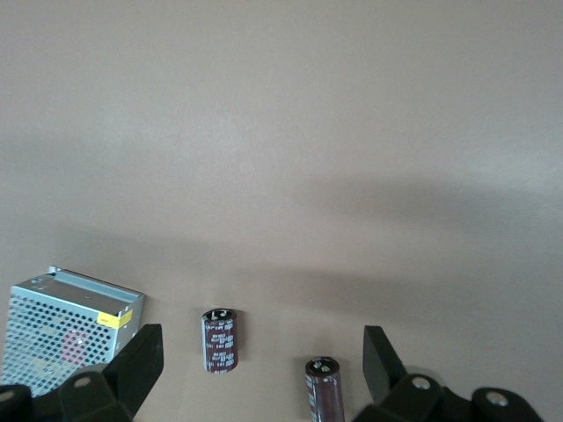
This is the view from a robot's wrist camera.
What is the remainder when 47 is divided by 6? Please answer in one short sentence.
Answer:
The remainder is 5.
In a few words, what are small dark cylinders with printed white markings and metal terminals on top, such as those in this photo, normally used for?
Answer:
Storing electrical charge in circuits
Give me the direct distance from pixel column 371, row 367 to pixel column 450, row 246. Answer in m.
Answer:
0.176 metres
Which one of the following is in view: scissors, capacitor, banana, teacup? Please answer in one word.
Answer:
Capacitor
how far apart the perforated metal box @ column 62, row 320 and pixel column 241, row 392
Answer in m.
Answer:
0.169 metres
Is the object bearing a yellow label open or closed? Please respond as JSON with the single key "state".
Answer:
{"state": "closed"}
